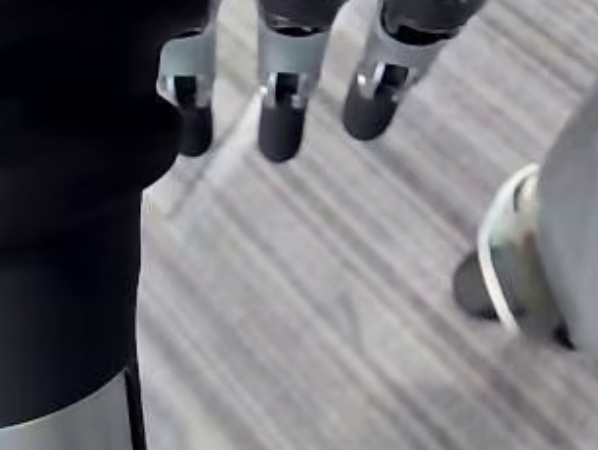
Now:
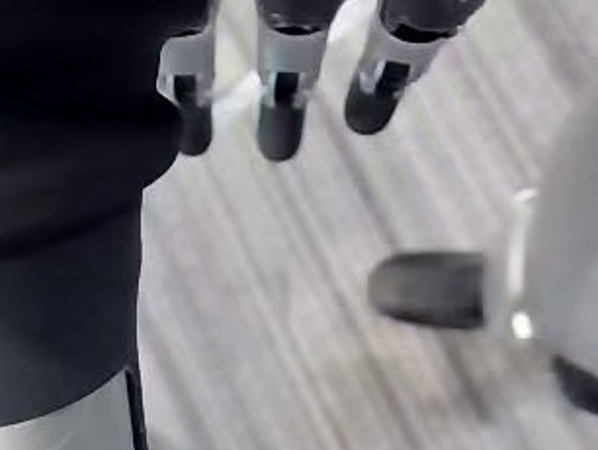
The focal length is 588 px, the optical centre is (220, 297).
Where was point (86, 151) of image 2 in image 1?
on the gripper
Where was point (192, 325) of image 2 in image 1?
[259, 384]
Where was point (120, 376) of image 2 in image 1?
on the gripper
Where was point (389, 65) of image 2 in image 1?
on the gripper
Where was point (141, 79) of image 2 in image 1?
on the gripper
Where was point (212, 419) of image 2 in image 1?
out of view
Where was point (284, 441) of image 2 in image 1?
out of view
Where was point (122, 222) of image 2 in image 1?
on the gripper
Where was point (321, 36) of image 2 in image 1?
on the gripper
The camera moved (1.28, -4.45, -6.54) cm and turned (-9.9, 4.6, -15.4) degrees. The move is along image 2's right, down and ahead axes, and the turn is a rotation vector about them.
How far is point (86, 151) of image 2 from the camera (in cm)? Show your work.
In image 1: it moves with the camera, so can't triangulate
Depth ≈ 5.3 cm
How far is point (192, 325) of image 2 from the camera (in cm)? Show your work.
In image 1: (259, 384)
Lens distortion: small
Corrected for the turn = (259, 384) rotated by (9.9, -4.6, 15.4) degrees = (201, 284)
Parallax in y = 284 - 325 = -41 px
Pixels from centre = 284 - 297 = -13 px
Depth = (focal length * move down - pixels from centre * move ahead) / parallax = (588 * (-4.45) - (-13) * (-6.54)) / (-41) = (-2616.6 - 85.02) / (-41) = -2701.62 / (-41) = 65.9 cm
